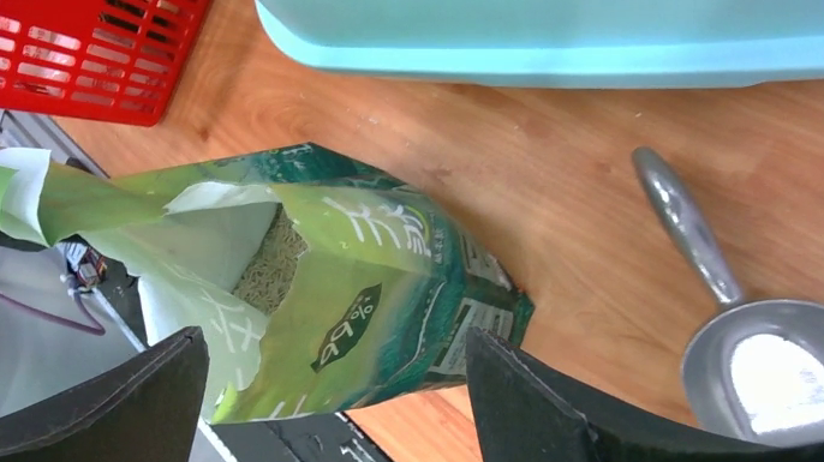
<question>I'd like the distance from the camera to the grey metal scoop.</question>
<answer>Estimated at 268 mm.</answer>
<question>From the jaws, how far left or right is the grey metal scoop?</question>
<answer>Probably 232 mm right.</answer>
